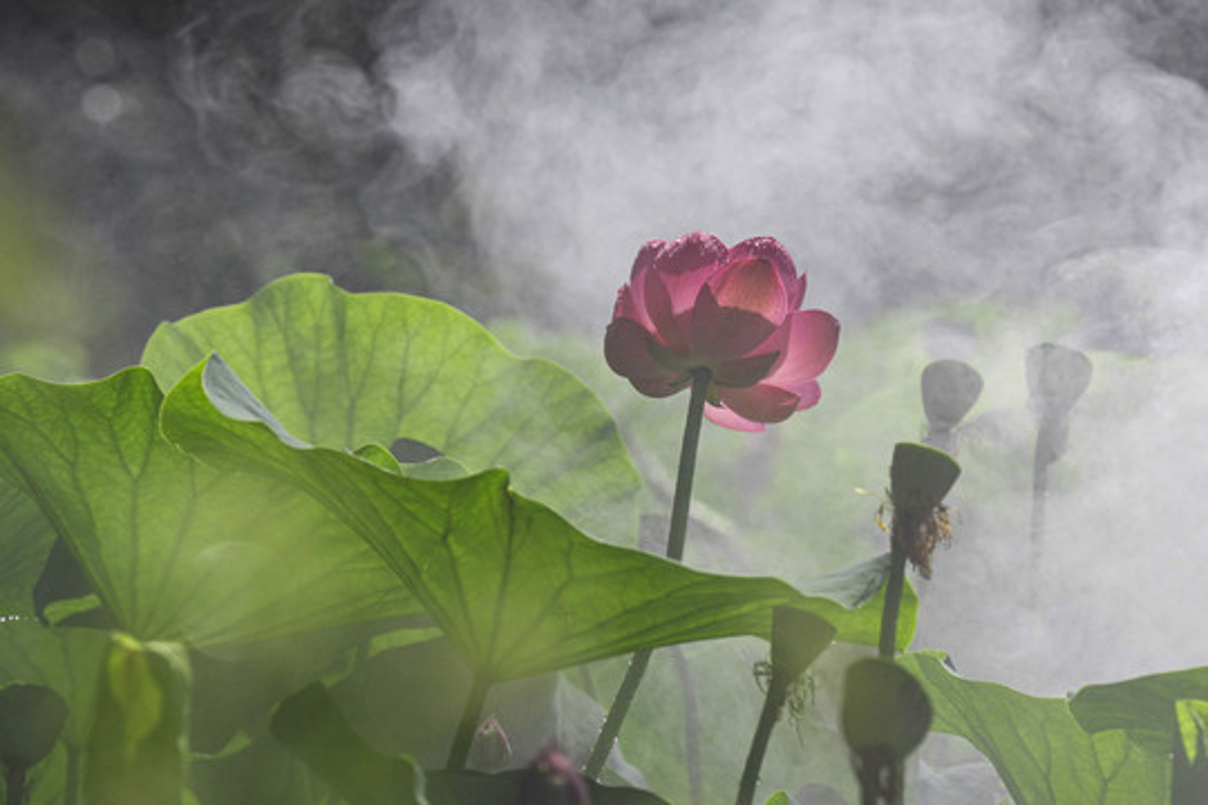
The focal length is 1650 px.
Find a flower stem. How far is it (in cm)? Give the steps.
Position in the image: (674, 553)
Edges: (593, 777), (705, 370)
Size in the image = √((705 - 593)² + (777 - 370)²) = 422 px
Real size ≈ 31.3 cm
Distance from the camera = focal length × real size / size in the image = 1650 × 31.3 / 422 = 122.4 cm
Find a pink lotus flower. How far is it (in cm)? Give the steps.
Position in the image: (721, 329)
Edges: (620, 291), (826, 365)
Size in the image = √((826 - 620)² + (365 - 291)²) = 219 px
Real size ≈ 17.8 cm
Distance from the camera = focal length × real size / size in the image = 1650 × 17.8 / 219 = 134.1 cm
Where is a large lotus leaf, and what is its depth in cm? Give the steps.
Position in the image: (499, 553)
Edges: (164, 425), (902, 640)
Size in the image = √((902 - 164)² + (640 - 425)²) = 769 px
Real size ≈ 51.5 cm
Distance from the camera = focal length × real size / size in the image = 1650 × 51.5 / 769 = 110.5 cm
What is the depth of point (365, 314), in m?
1.592
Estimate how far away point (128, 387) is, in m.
1.157
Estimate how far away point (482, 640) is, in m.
1.147
